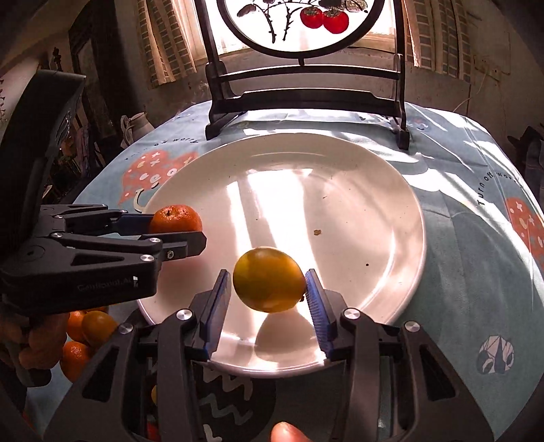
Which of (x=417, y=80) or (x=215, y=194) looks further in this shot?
(x=417, y=80)

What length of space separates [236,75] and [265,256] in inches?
14.68

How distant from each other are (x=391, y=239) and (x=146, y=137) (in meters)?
0.55

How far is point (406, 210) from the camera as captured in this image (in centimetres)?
14.6

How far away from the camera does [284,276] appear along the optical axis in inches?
3.92

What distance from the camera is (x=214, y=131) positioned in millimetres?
366

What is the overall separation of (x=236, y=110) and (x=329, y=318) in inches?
16.08

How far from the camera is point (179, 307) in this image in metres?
0.14

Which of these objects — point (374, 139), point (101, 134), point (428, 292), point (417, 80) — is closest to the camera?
point (428, 292)

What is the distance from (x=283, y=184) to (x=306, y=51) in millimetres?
248

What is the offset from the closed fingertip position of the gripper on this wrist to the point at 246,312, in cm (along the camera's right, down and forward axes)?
(-1.7, 2.6, 0.4)

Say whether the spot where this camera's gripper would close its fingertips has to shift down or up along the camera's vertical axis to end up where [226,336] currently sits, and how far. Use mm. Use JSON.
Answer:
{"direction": "down", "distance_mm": 39}

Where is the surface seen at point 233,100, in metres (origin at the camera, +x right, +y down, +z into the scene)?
(-0.073, -0.243, 0.363)

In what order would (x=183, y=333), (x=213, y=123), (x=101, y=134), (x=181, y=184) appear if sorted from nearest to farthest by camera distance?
(x=183, y=333) → (x=181, y=184) → (x=213, y=123) → (x=101, y=134)

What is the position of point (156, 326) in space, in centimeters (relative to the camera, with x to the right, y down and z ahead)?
(-4.9, 4.5, 7.3)

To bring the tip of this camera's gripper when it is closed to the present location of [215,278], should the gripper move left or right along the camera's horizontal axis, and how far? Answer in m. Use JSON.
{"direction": "left", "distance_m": 0.044}

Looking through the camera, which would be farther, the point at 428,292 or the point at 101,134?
the point at 101,134

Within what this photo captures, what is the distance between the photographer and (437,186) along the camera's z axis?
18.3cm

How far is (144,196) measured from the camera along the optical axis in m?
0.26

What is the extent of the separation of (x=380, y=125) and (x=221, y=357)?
0.40 meters

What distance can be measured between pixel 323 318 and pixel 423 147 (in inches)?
12.30

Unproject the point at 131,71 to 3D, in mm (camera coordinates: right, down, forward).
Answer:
(-975, -1059, 936)

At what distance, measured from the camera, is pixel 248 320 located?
12.9 centimetres

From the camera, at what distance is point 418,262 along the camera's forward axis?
0.11 metres

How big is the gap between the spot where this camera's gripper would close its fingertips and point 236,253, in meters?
0.05

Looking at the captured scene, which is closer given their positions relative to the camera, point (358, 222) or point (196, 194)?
point (358, 222)

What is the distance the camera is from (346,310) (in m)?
0.08
